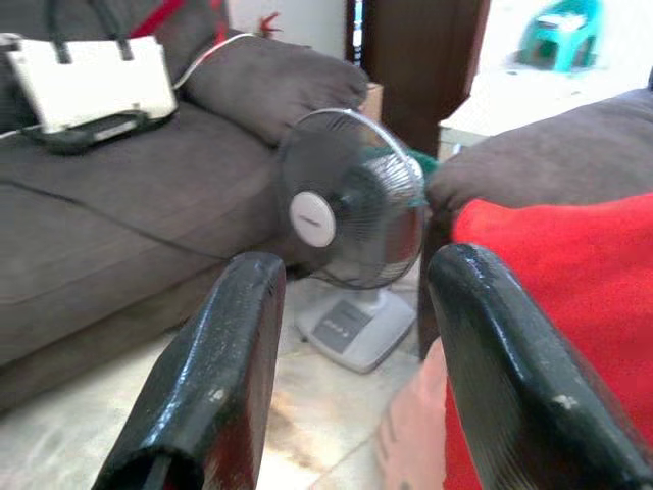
The fan located at (352,199) is how far from the camera? Report lengths in inches. No need to be exact.
approx. 27 inches
Is the spot at (261,55) at a shallower depth than the spot at (179,352)?
no
Estimate how far the fan located at (352,199) lies from the spot at (179,352) in the physical scene. Report lengths in inches. No need to be exact.
approx. 25 inches
What's the distance from my viewpoint to the spot at (117,134)? Report lengths in inches. No need to be exact.
approx. 34 inches
Estimate the real-world distance between the spot at (117,134) and the spot at (293,70). Report lengths in inches. No need to be exact.
approx. 16 inches
